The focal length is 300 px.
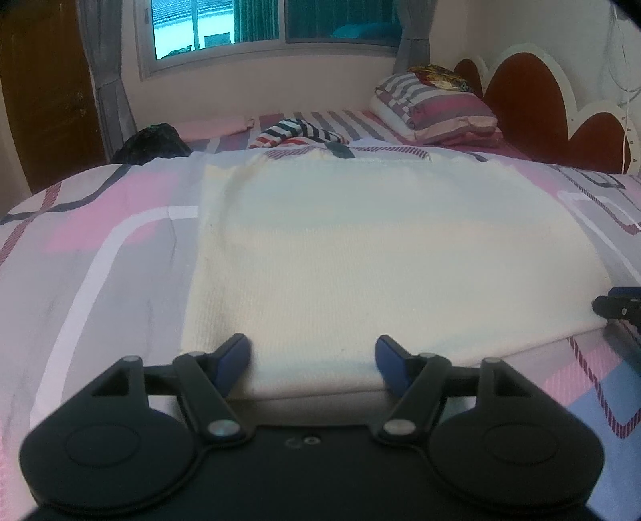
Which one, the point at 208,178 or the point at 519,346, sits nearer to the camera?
the point at 519,346

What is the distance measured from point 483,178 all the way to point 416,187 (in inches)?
4.72

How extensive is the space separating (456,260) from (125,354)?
241 mm

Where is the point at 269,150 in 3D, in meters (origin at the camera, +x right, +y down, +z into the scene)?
(-0.060, -0.164, 0.383)

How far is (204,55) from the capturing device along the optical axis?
134.4 cm

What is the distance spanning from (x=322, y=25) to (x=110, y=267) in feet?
6.325

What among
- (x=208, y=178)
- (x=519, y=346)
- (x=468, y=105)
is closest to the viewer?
(x=519, y=346)

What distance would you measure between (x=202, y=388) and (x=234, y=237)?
15.8 centimetres

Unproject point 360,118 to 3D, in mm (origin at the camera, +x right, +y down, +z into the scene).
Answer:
(265, -861, 1516)

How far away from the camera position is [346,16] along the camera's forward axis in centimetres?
135.0

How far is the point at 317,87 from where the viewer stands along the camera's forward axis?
1.588 meters

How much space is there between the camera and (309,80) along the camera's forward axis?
5.090ft

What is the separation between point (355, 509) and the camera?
0.038 meters

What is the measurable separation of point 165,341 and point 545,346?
24.4cm

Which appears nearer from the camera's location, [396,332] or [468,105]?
[396,332]

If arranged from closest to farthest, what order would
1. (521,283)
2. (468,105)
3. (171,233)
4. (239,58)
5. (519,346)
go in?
(519,346)
(521,283)
(171,233)
(468,105)
(239,58)

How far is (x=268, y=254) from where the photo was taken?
0.692 feet

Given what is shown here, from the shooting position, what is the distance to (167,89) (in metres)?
1.387

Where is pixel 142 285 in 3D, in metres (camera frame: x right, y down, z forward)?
(-0.124, 0.010, 0.191)

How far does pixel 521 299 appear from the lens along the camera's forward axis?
184 millimetres

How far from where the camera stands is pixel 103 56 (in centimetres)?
102.3

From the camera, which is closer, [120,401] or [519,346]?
[120,401]

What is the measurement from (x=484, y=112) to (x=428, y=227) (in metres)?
1.347
